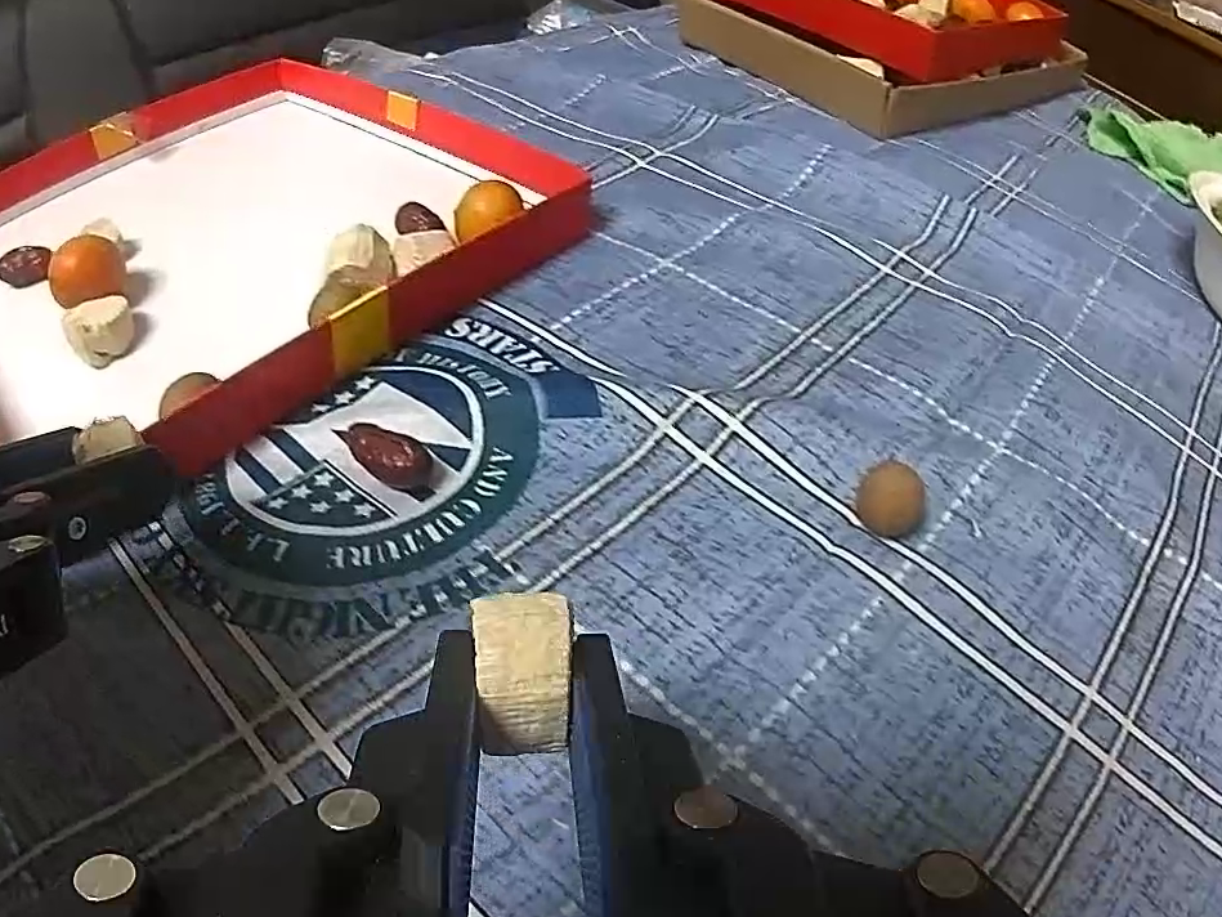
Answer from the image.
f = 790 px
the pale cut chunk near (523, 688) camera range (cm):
11
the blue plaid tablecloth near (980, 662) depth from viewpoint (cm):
19
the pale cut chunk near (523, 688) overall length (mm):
23
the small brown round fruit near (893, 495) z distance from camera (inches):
8
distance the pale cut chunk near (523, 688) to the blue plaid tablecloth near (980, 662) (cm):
15
